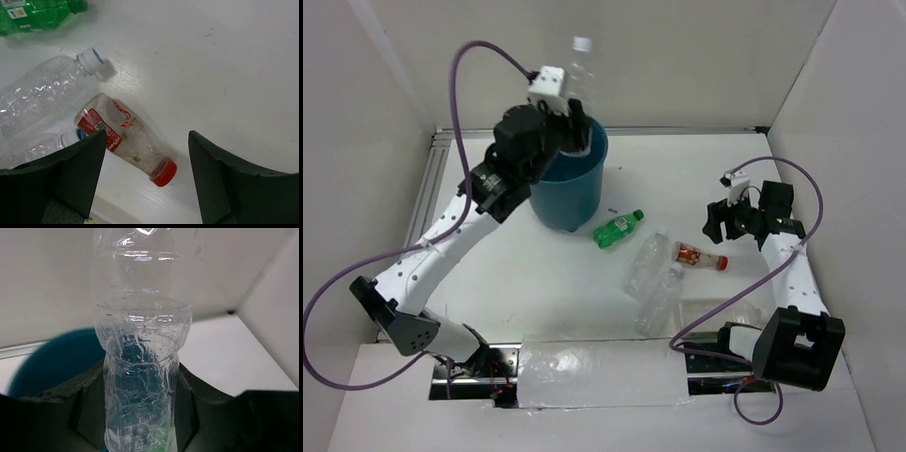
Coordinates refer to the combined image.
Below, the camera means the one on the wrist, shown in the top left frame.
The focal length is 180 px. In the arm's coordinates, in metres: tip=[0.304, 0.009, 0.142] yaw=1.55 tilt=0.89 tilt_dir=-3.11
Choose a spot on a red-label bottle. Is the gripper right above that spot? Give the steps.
Red-label bottle: pixel (117, 133)
Where the gripper would land: (155, 124)
Gap right in the image ≈ -0.045 m
Gap up in the image ≈ -0.009 m
Image right, in the arm's axes = (cos(yaw), sin(yaw)) = (cos(1.55), sin(1.55)) = (0.021, 1.000)
Image up, in the arm's axes = (-sin(yaw), cos(yaw)) = (-1.000, 0.021)
Move = gap right × image right + gap up × image up = -0.045 × (0.021, 1.000) + (-0.009) × (-1.000, 0.021) = (0.008, -0.045) m
Goal = tip + move = (0.304, 0.009) + (0.008, -0.045) = (0.312, -0.036) m
Distance to move = √(0.008² + (-0.045)²) = 0.046 m
Lined up (within 0.02 m)? 0.046 ≥ 0.02, so no
